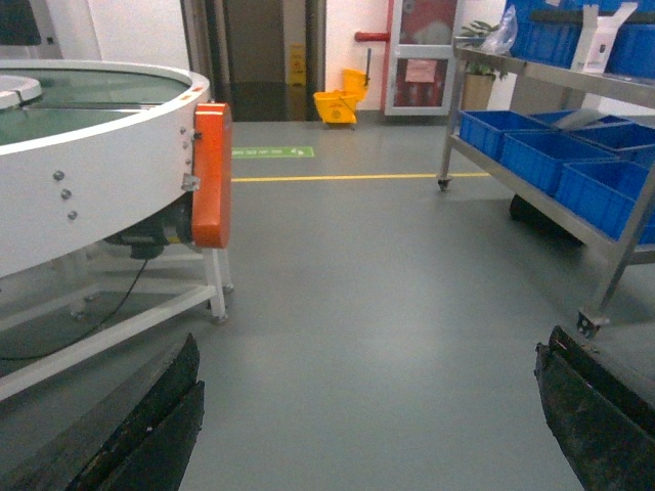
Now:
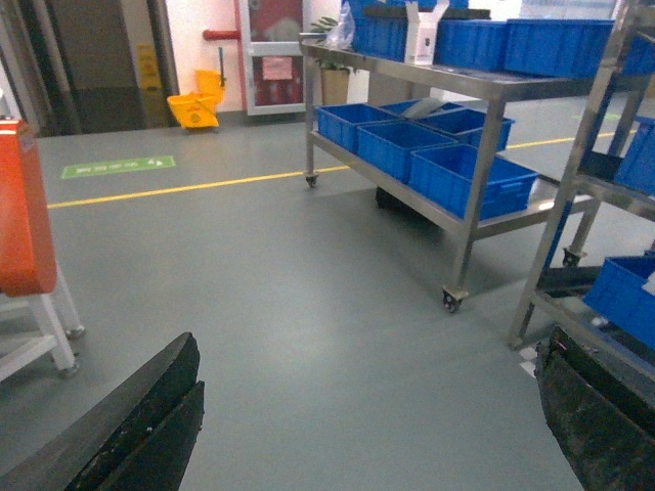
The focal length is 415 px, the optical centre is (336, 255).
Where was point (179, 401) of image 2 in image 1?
on the gripper
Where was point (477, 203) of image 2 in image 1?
[639, 224]
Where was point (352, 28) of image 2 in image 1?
[514, 32]
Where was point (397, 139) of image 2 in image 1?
[545, 150]
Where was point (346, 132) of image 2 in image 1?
[490, 138]
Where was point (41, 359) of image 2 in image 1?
[202, 304]
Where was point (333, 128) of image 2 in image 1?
[476, 133]
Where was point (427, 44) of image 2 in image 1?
[601, 51]
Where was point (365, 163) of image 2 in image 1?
[507, 171]
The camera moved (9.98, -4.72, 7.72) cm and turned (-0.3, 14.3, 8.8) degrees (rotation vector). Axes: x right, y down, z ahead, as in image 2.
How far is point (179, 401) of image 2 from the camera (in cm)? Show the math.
Same point in image 1: it moves with the camera, so can't triangulate
Depth ≈ 9.2 cm
